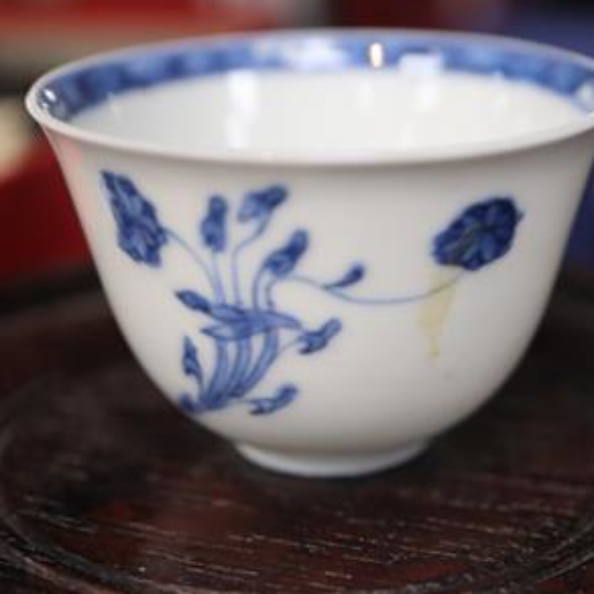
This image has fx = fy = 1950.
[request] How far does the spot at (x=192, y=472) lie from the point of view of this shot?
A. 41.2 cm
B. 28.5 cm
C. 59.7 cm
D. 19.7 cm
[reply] B
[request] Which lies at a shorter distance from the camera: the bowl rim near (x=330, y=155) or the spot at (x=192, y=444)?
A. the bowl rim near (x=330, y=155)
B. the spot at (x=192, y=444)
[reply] A
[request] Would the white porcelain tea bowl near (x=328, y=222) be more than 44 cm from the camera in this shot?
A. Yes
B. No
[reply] B
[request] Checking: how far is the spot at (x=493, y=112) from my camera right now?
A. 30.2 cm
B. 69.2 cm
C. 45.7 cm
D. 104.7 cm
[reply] A
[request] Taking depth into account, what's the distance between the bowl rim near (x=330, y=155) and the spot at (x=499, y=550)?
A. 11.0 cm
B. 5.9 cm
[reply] B
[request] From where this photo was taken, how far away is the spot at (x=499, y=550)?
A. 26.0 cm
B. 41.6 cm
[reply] A
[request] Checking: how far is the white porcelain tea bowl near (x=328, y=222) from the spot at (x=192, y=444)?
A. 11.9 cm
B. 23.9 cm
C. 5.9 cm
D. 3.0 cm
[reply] C
